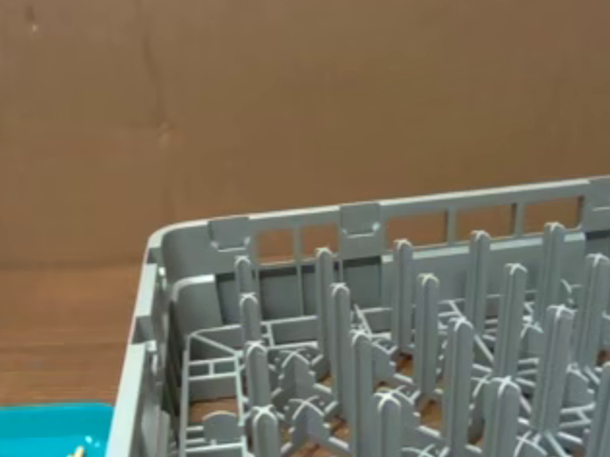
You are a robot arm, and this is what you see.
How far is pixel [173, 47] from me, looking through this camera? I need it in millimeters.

566

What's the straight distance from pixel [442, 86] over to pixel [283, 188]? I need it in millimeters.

172

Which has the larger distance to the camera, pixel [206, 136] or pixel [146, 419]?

pixel [206, 136]

